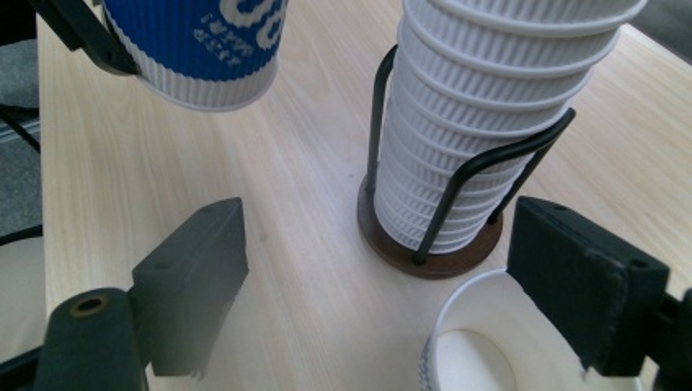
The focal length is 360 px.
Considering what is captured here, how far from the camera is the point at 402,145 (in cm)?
17.5

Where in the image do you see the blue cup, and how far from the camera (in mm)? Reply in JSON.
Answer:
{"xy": [204, 41], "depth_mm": 131}

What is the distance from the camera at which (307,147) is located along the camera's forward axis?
307 millimetres

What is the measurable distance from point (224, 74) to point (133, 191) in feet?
0.62

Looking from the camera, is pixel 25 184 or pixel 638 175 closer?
pixel 638 175

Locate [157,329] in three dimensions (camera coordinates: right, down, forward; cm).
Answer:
(-3.5, 2.5, 6.6)

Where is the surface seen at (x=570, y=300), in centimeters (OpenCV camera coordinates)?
(4.9, 2.3, 7.7)

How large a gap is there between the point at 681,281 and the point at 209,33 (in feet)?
1.09

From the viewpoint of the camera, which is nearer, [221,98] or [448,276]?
[221,98]

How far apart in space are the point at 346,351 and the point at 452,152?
14.5 cm

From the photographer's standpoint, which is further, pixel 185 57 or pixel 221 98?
pixel 221 98

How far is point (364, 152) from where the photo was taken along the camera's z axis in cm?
30.4

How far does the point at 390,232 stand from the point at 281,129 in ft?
0.47

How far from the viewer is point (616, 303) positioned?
0.07 meters

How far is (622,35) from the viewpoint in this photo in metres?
0.38

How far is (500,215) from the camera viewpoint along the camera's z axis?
10.10 inches

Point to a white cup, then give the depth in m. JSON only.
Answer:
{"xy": [477, 342], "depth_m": 0.226}

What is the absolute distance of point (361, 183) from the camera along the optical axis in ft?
0.94

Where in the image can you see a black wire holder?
[425, 253]

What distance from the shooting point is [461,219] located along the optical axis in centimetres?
19.9
